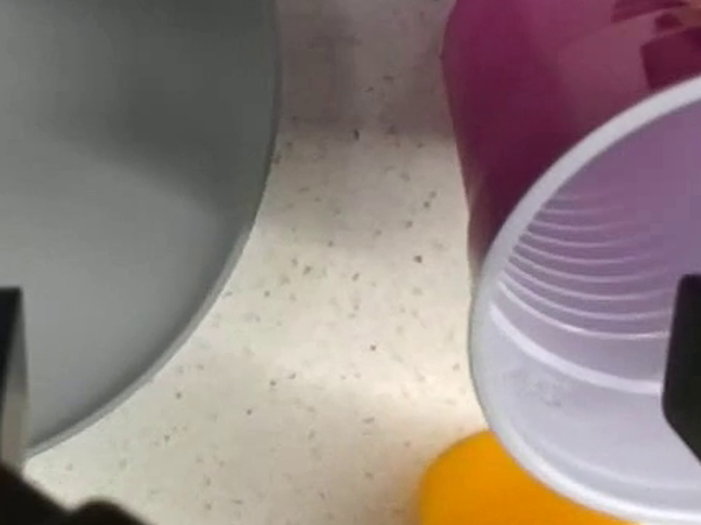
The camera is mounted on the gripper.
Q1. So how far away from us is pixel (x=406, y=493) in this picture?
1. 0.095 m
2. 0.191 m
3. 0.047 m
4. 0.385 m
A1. 4

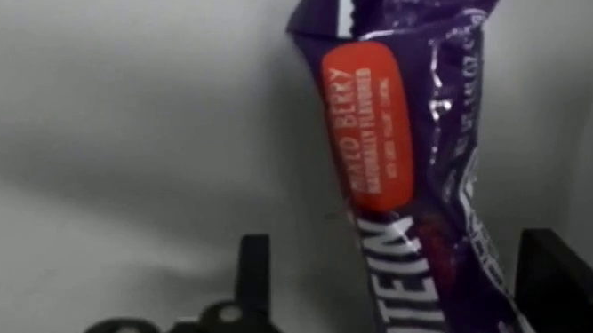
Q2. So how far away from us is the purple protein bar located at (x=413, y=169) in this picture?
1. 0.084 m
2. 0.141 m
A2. 2

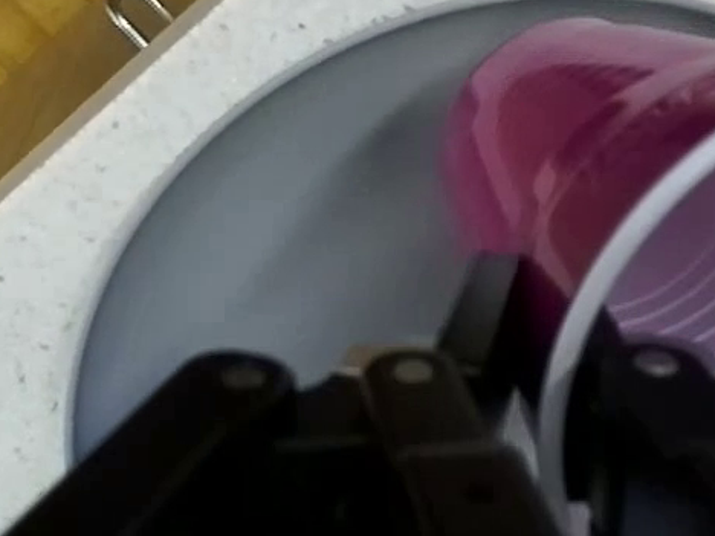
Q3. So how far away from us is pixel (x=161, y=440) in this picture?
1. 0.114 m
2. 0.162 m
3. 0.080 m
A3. 1

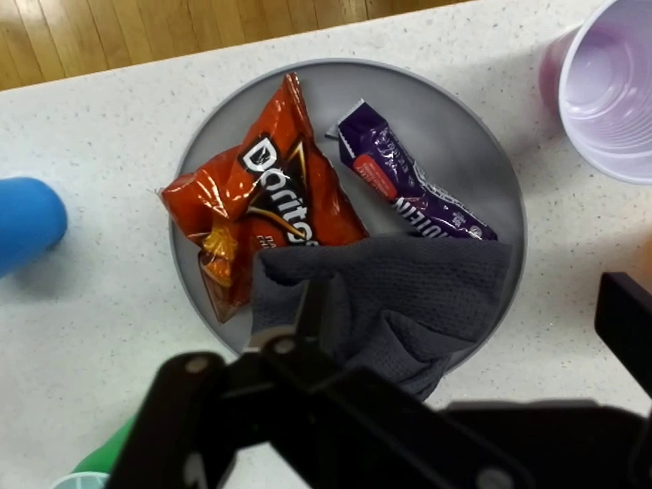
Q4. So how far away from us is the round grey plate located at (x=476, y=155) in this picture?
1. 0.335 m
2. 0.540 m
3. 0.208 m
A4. 1

